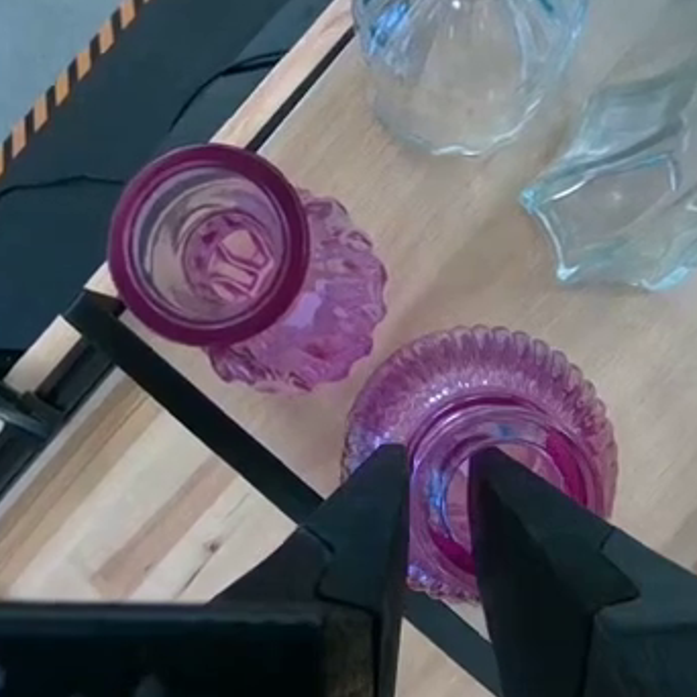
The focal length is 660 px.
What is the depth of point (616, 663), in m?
0.06
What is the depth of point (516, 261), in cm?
22.6
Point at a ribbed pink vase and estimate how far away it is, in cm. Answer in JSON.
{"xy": [477, 388], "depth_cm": 11.7}
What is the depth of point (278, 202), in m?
0.12
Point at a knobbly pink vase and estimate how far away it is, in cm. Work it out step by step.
Pixel: (247, 272)
Opposite edges: (202, 348), (294, 189)
Size in pixels = √((294 - 202)² + (348 - 189)²) = 184 px
Physical size ≈ 3.3 cm
Depth = focal length × physical size / size in pixels = 660 × 3.3 / 184 = 11.8 cm
